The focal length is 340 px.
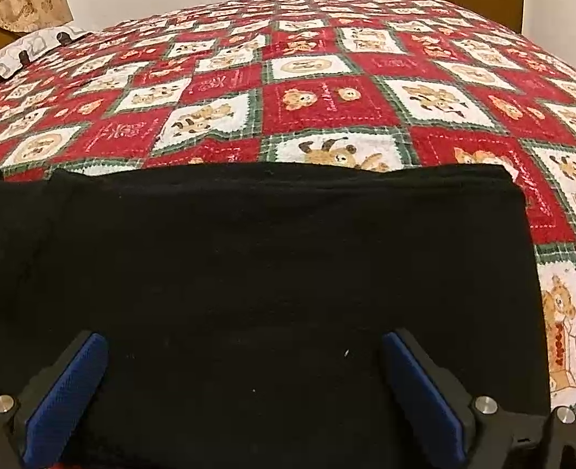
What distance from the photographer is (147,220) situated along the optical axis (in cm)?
14.2

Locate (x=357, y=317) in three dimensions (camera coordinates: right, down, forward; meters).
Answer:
(0.025, 0.029, 0.114)

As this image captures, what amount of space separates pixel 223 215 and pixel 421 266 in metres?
0.084

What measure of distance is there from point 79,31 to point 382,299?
62.25 inches

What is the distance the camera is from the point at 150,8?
5.713 feet

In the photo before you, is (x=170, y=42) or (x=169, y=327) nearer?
(x=169, y=327)

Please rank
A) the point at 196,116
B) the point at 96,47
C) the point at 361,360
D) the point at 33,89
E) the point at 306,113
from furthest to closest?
the point at 96,47 → the point at 33,89 → the point at 196,116 → the point at 306,113 → the point at 361,360

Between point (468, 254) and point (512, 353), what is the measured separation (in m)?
0.044

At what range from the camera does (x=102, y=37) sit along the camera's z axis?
892 millimetres

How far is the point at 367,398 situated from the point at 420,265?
0.055 meters

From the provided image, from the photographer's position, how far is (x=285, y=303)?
119 millimetres

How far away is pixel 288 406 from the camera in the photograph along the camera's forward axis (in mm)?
95

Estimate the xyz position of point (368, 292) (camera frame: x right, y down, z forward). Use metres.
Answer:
(0.030, 0.021, 0.120)

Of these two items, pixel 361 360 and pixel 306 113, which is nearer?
pixel 361 360

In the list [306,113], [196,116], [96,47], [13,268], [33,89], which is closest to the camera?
[13,268]

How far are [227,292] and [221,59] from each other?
1.248 ft

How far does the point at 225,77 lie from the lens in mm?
327

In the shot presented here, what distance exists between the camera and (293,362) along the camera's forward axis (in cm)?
10.5

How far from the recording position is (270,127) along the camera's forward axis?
21.9 centimetres

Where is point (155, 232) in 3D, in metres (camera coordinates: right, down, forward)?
(-0.058, -0.001, 0.139)

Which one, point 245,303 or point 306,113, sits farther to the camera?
point 306,113

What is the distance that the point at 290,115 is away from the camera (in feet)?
0.750
